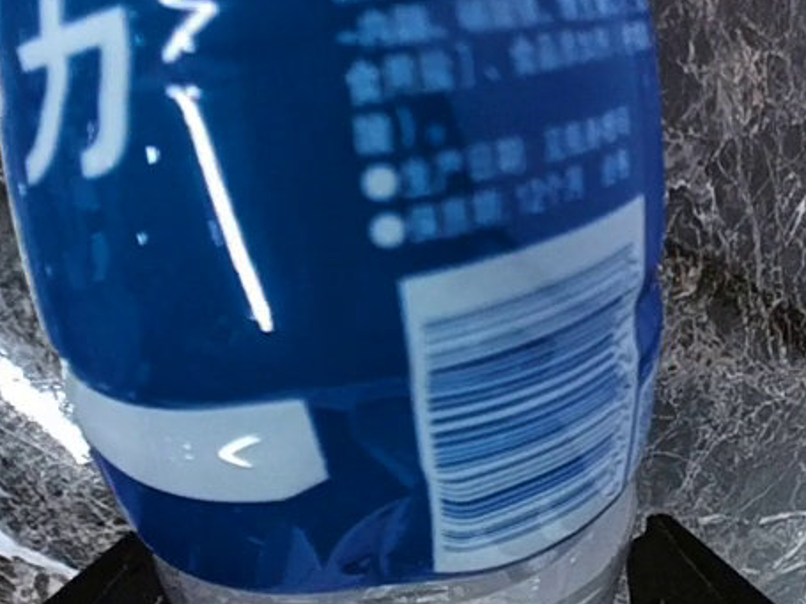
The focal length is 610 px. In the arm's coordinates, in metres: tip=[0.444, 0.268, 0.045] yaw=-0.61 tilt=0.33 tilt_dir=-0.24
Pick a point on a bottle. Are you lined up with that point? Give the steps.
Bottle: at (330, 470)
Spot straight below the gripper: (373, 463)
Gap right in the picture ≈ -0.015 m
Gap up in the picture ≈ 0.043 m
Picture right, in the arm's axes = (cos(yaw), sin(yaw)) = (cos(-0.61), sin(-0.61)) = (0.820, -0.573)
Picture up, in the arm's axes = (-sin(yaw), cos(yaw)) = (0.573, 0.820)
Move = gap right × picture right + gap up × picture up = -0.015 × (0.820, -0.573) + 0.043 × (0.573, 0.820) = (0.012, 0.044) m
New position = tip + move = (0.444, 0.268) + (0.012, 0.044) = (0.456, 0.312) m
Distance to move = √(0.012² + 0.044²) = 0.046 m
Lined up (within 0.02 m)? 0.046 ≥ 0.02, so no
